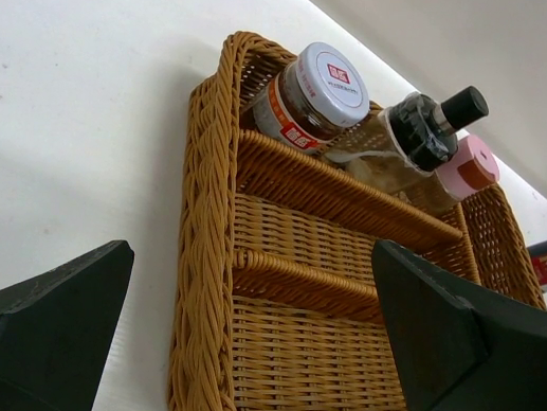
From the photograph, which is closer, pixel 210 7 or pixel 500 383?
pixel 500 383

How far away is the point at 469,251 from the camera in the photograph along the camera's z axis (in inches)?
15.22

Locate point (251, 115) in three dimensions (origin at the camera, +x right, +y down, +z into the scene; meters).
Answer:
(-0.016, -0.065, 0.299)

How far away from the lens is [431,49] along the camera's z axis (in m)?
0.614

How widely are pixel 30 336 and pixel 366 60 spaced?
0.562 metres

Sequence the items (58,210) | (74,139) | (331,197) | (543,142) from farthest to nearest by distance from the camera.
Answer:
(543,142)
(331,197)
(74,139)
(58,210)

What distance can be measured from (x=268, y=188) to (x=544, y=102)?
23.09 inches

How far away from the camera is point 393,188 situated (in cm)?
34.5

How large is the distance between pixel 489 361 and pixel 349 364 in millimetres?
253

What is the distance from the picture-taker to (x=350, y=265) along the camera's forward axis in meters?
0.352

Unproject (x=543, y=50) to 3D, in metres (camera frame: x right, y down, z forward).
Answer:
(0.387, -0.222, 0.595)

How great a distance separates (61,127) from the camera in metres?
0.254

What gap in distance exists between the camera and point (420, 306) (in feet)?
0.344

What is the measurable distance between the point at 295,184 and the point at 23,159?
0.584 feet

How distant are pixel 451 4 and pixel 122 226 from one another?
1.745 feet

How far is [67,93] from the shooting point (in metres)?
0.265

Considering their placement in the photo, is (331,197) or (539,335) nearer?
(539,335)

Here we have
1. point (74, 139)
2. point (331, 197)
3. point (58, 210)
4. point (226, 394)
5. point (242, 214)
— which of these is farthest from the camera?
point (331, 197)

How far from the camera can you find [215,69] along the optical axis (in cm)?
36.5

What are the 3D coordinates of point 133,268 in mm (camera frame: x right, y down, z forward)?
(-84, 38, 245)

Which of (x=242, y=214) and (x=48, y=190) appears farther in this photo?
(x=242, y=214)

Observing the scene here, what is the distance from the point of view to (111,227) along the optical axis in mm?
247

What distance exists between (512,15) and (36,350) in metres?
0.666
